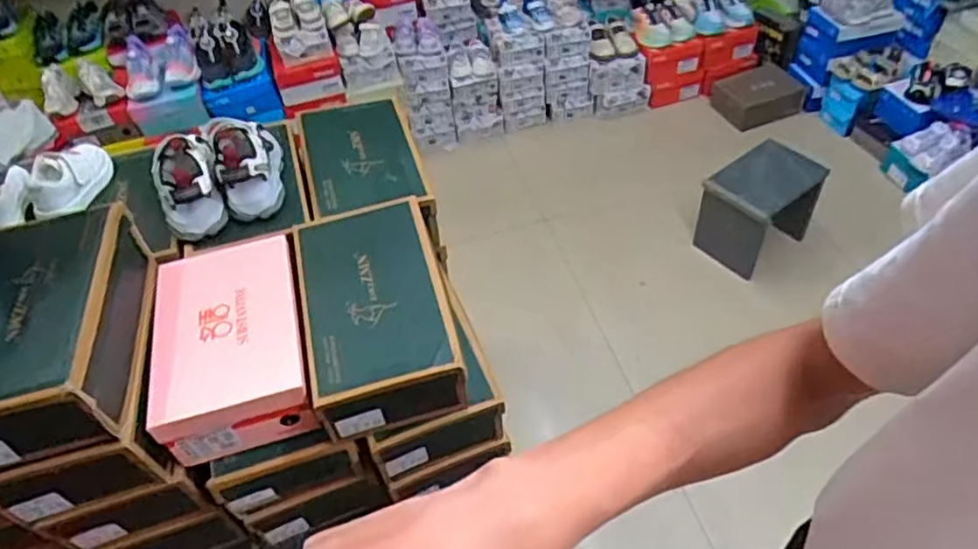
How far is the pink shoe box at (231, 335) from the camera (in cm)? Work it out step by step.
Opposite edges: (228, 245), (228, 455)
Actual size ≈ 29.7 cm
Size in the image = 455 - 245 = 210 px
Focal length ≈ 660 px
Depth = focal length * actual size / size in the image = 660 * 29.7 / 210 = 93.3 cm
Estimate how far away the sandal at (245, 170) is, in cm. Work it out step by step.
Opposite edges: (230, 118), (250, 222)
Actual size ≈ 17.3 cm
Size in the image = sqrt((250 - 230)^2 + (222 - 118)^2) = 106 px
Depth = focal length * actual size / size in the image = 660 * 17.3 / 106 = 107.7 cm
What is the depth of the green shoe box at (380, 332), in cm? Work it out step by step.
Opposite edges: (346, 213), (403, 424)
Actual size ≈ 31.3 cm
Size in the image = sqrt((403 - 346)^2 + (424 - 213)^2) = 219 px
Depth = focal length * actual size / size in the image = 660 * 31.3 / 219 = 94.3 cm
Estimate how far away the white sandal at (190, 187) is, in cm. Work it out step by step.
Opposite edges: (173, 134), (201, 240)
Actual size ≈ 17.3 cm
Size in the image = sqrt((201 - 173)^2 + (240 - 134)^2) = 110 px
Depth = focal length * actual size / size in the image = 660 * 17.3 / 110 = 103.8 cm
